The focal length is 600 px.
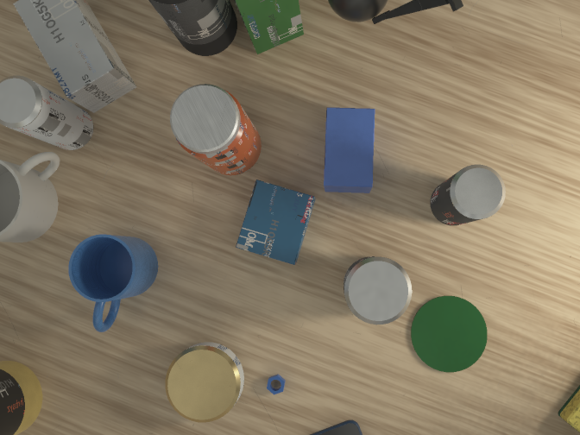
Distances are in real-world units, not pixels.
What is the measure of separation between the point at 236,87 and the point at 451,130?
10.36 inches

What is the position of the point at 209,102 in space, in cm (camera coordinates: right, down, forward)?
(-7.6, -10.9, 57.1)

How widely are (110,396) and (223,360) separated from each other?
0.496 feet

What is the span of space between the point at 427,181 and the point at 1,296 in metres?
0.526

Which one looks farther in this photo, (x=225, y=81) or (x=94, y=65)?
(x=225, y=81)

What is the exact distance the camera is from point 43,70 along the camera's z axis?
29.44 inches

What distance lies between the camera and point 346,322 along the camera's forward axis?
699mm

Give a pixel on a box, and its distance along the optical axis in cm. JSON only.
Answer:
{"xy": [349, 150], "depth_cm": 64.4}

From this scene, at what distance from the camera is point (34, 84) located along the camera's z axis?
0.609 m

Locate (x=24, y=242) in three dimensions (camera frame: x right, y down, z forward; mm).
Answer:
(-317, 29, 735)

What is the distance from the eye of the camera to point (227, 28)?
69.3cm

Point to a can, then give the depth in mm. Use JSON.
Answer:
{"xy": [40, 113], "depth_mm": 610}

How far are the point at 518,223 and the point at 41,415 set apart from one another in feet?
1.979

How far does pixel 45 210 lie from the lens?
706mm

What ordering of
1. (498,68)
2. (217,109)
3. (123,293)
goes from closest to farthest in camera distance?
(217,109) → (123,293) → (498,68)

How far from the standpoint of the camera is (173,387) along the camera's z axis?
67.5 centimetres

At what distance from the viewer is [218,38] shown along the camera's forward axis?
0.694 meters

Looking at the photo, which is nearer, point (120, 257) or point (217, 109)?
point (217, 109)

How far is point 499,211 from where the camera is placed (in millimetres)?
692
